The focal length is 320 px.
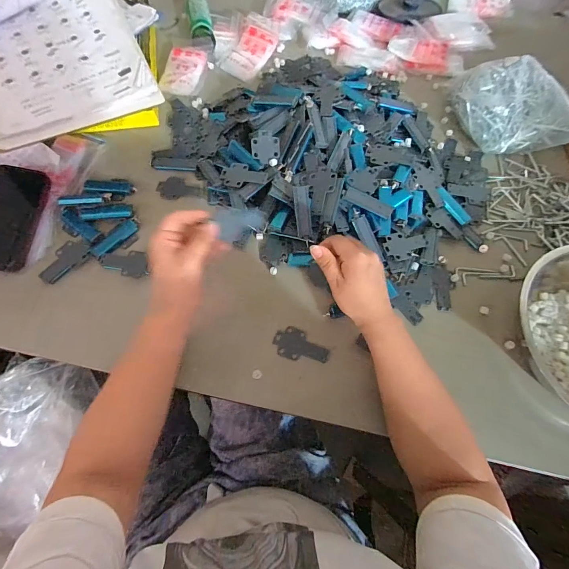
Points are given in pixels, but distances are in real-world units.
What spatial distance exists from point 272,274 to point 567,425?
17.00 inches

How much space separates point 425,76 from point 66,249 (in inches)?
29.60

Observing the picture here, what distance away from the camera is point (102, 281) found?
18.71 inches

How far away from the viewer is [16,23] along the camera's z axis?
0.49 metres

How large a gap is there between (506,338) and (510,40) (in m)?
1.00

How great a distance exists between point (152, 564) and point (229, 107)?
0.66 meters

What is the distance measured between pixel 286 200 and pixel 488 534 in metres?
0.44

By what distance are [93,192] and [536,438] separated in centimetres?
73.0

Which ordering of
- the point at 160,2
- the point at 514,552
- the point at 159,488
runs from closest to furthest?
1. the point at 514,552
2. the point at 159,488
3. the point at 160,2

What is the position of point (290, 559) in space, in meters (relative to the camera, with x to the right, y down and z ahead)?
(0.005, 0.248, 0.291)

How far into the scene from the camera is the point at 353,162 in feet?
1.64

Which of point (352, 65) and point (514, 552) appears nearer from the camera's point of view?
point (514, 552)

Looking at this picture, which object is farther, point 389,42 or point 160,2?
point 160,2

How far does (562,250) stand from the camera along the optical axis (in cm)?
43.3

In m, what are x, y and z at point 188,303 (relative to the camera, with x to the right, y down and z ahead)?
(-0.115, 0.022, 0.382)

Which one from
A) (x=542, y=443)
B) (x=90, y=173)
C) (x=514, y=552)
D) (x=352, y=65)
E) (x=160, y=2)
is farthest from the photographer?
(x=160, y=2)

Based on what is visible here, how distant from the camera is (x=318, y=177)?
0.48 m

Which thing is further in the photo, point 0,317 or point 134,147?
point 134,147

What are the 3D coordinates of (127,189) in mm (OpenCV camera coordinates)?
(-261, -158, 529)

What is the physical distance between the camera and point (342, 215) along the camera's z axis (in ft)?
1.58

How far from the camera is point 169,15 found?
2.332ft

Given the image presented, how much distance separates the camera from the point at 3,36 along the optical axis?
0.48 meters

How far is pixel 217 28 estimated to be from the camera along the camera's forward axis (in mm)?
681
